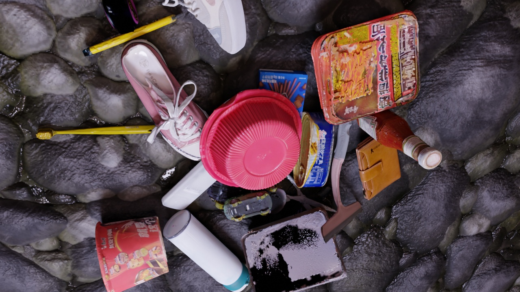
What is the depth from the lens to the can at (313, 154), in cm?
70.6
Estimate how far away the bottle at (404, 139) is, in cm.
65.1
